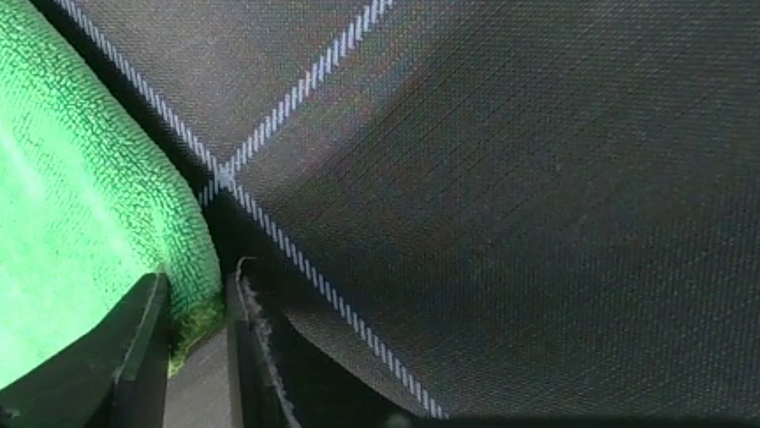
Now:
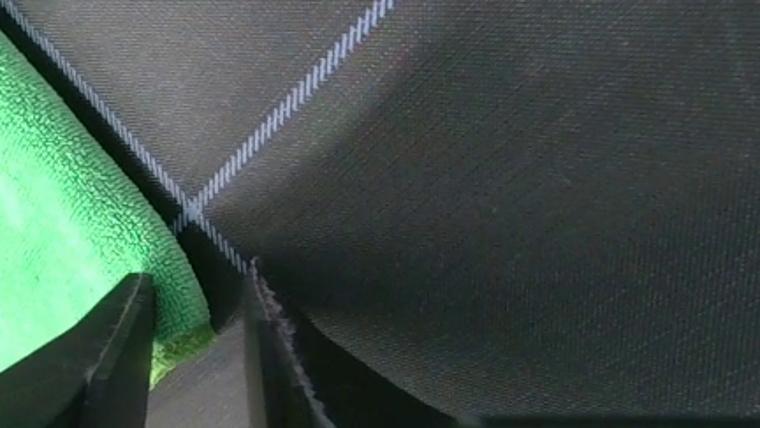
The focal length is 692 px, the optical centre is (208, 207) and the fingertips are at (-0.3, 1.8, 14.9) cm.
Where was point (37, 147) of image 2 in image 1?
[58, 110]
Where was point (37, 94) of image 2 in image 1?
[58, 54]
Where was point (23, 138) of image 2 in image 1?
[44, 101]
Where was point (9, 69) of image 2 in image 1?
[27, 28]
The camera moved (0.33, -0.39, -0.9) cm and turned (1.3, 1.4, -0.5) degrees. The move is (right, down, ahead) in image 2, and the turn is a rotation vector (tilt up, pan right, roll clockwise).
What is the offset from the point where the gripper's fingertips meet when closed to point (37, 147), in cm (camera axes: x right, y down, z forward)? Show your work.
Match in image 1: (58, 110)
Lens distortion: small
With the camera's turn undone = (58, 110) rotated by (-1.3, -1.4, 0.5) degrees = (41, 124)
Shift in y = 124 - 147 = -23 px
Pixels from centre = 124 - 207 = -83 px
Depth = (focal length * move down - pixels from centre * move ahead) / shift = (692 * (-0.39) - (-83) * (-0.9)) / (-23) = (-269.88 - 74.7) / (-23) = -344.58 / (-23) = 15.0 cm
Right of the camera = (x - centre x) * depth / focal length = (37 - 208) * 15.0 / 692 = -3.7 cm
Down from the camera = (y - centre y) * depth / focal length = (147 - 207) * 15.0 / 692 = -1.3 cm
Offset = (right, down, depth) - fingertips = (-3.7, -1.3, 15.0) - (-0.3, 1.8, 14.9) = (-3.4, -3.1, 0.1) cm
Would the fingertips close on that exact spot? no
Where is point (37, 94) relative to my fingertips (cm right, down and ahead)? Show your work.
Match in image 1: (58, 54)
Lens distortion: small
With the camera's turn undone = (58, 54) rotated by (-1.3, -1.4, 0.5) degrees = (42, 68)
Shift in y = 68 - 94 = -26 px
Pixels from centre = 68 - 207 = -139 px
Depth = (focal length * move down - pixels from centre * move ahead) / shift = (692 * (-0.39) - (-139) * (-0.9)) / (-26) = (-269.88 - 125.1) / (-26) = -394.98 / (-26) = 15.2 cm
Right of the camera = (x - centre x) * depth / focal length = (37 - 208) * 15.2 / 692 = -3.8 cm
Down from the camera = (y - centre y) * depth / focal length = (94 - 207) * 15.2 / 692 = -2.5 cm
Offset = (right, down, depth) - fingertips = (-3.8, -2.5, 15.2) - (-0.3, 1.8, 14.9) = (-3.5, -4.3, 0.3) cm
Would the fingertips close on that exact spot? no
